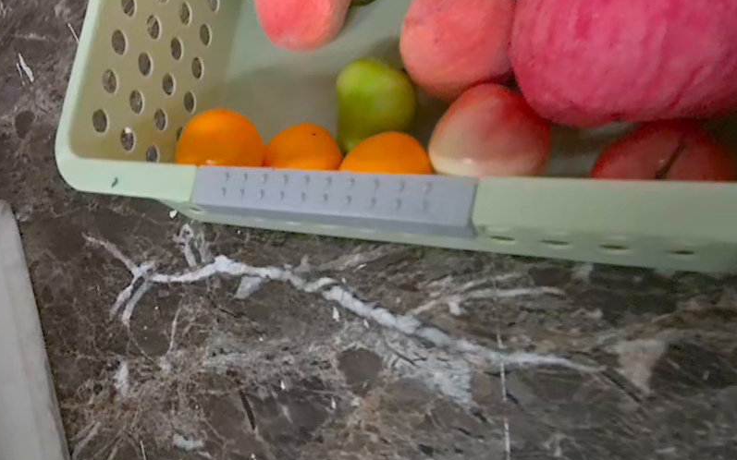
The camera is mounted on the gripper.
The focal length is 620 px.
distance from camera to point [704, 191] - 145 mm
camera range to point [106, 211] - 299 mm
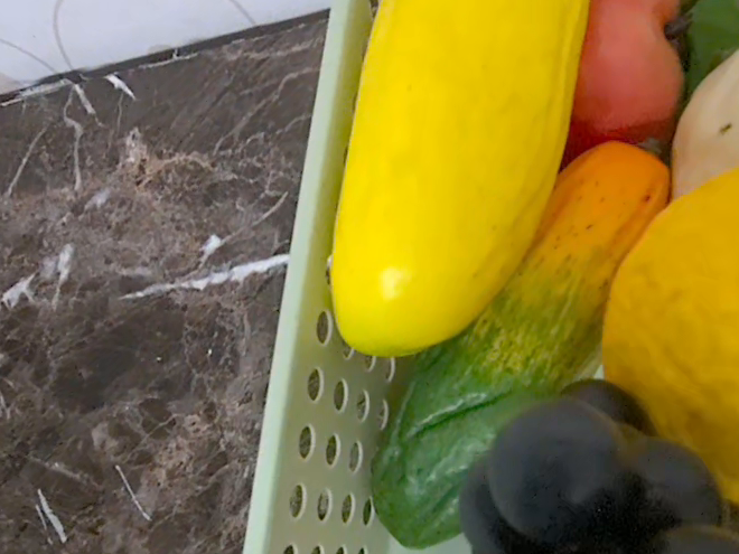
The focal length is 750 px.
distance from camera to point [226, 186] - 320 mm
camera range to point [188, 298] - 310 mm
